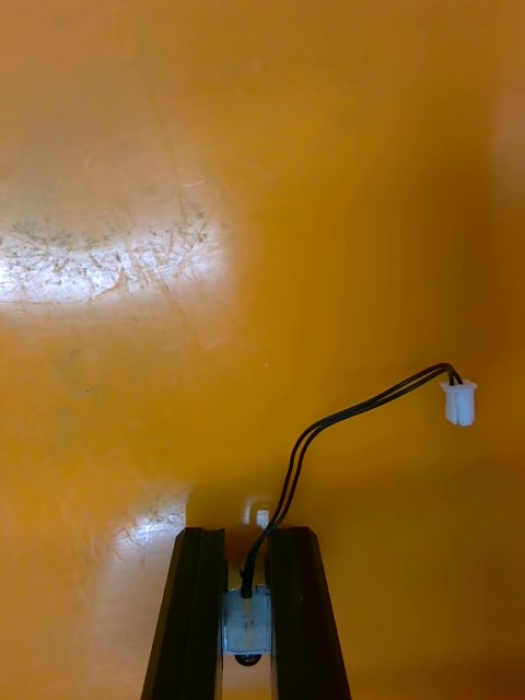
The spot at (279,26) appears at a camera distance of 3.0 in.
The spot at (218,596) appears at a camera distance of 3.2 in.
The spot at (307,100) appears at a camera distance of 3.1 in.
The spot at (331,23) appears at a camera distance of 3.0 in.
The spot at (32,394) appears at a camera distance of 3.7 in.
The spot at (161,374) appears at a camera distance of 3.7 in.
